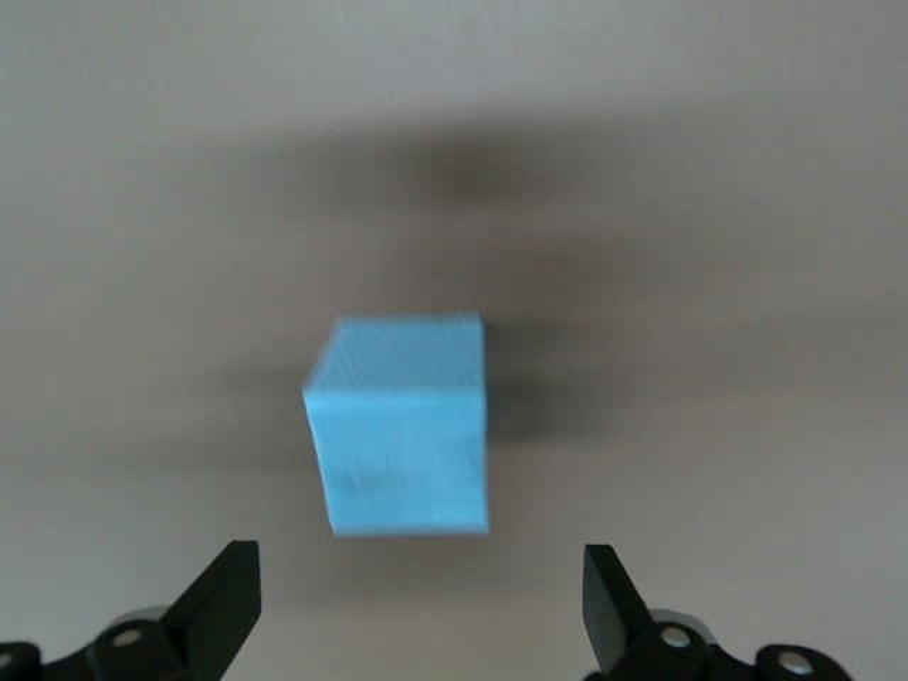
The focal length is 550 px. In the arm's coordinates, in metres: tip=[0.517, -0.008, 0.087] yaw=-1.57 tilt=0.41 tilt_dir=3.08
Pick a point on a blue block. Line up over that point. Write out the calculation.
Blue block: pixel (395, 389)
Spot straight below the gripper: (432, 464)
Gap right in the picture: about -0.013 m
Gap up in the picture: about 0.028 m
Picture right, in the arm's axes = (cos(yaw), sin(yaw)) = (cos(-1.57), sin(-1.57)) = (0.001, -1.000)
Picture up, in the arm's axes = (-sin(yaw), cos(yaw)) = (1.000, 0.001)
Move = gap right * picture right + gap up * picture up = -0.013 * (0.001, -1.000) + 0.028 * (1.000, 0.001) = (0.028, 0.013) m
New position = tip + move = (0.517, -0.008) + (0.028, 0.013) = (0.545, 0.005) m
Distance to move = sqrt(0.028^2 + 0.013^2) = 0.031 m
Lined up before the move (within 0.02 m)? 0.031 >= 0.02, so no
